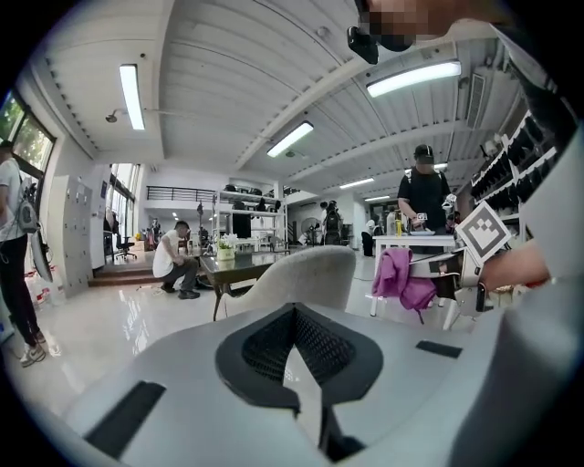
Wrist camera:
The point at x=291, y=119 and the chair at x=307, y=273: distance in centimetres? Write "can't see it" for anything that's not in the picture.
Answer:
About 287 cm
